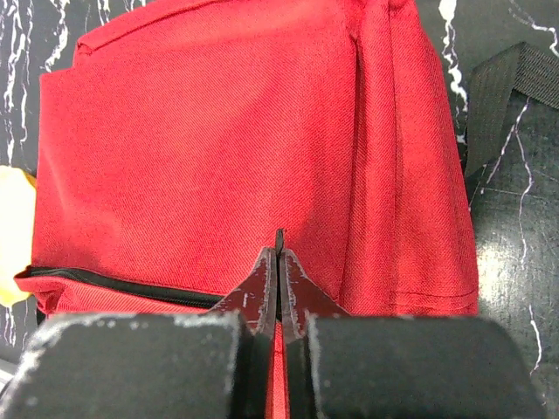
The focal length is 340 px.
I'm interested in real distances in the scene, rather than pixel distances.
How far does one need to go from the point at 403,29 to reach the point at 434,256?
129mm

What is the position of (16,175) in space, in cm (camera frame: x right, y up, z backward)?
(-36.5, 5.1, -46.2)

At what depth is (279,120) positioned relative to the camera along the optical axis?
0.180 metres

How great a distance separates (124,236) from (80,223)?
4.4cm

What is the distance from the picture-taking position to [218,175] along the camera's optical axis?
189 millimetres

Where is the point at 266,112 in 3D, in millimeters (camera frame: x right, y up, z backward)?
(-9, 54, -184)

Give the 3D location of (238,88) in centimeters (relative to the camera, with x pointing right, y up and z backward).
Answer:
(-2.5, 7.1, -19.4)

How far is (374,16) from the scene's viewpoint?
0.191 meters

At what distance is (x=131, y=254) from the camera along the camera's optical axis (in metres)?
0.195

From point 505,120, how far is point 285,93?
150mm

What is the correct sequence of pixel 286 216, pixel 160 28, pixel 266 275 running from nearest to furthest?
pixel 266 275 < pixel 286 216 < pixel 160 28

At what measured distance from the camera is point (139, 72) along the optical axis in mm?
227

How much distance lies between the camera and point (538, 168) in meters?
0.214

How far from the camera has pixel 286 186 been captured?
0.172m

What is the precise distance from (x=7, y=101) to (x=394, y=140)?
606 millimetres

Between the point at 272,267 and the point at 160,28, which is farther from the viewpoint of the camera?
the point at 160,28

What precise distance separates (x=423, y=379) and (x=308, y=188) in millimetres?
141

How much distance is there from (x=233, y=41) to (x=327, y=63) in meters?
0.065

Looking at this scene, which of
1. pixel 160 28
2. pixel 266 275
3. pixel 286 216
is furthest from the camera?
pixel 160 28

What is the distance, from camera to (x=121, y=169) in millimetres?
214

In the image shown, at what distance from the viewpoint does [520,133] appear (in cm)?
21.8

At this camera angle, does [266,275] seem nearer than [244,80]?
Yes
